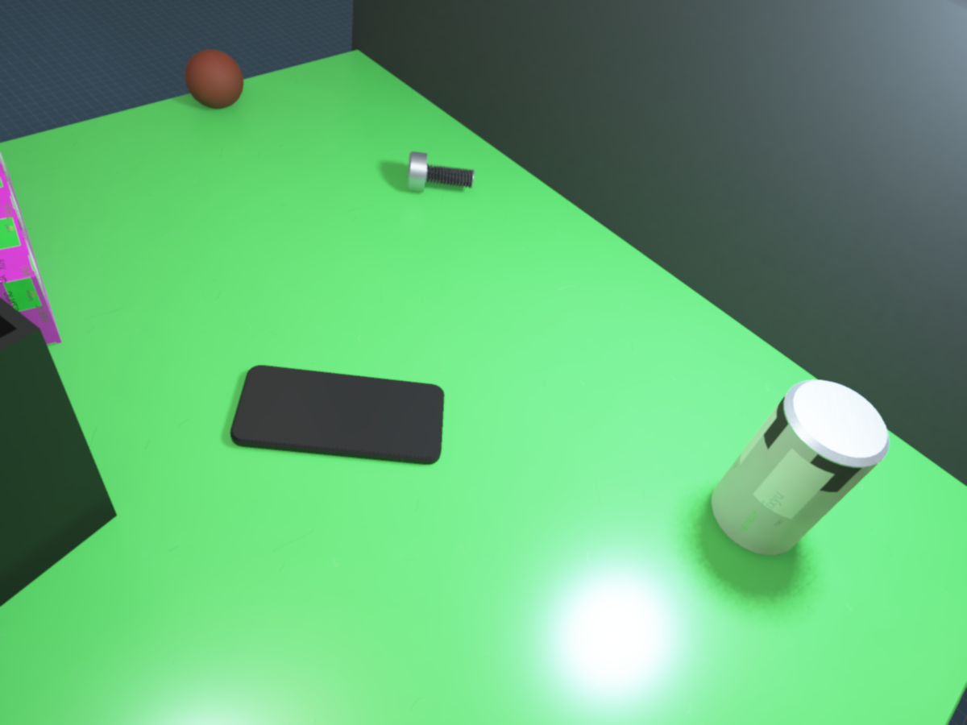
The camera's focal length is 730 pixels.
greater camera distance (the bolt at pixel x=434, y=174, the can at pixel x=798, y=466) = the bolt
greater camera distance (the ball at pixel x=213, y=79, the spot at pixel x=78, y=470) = the ball at pixel x=213, y=79
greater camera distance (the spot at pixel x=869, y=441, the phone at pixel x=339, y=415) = the phone at pixel x=339, y=415
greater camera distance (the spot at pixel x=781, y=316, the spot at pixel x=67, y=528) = the spot at pixel x=781, y=316
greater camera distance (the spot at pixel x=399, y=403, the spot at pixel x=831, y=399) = the spot at pixel x=399, y=403
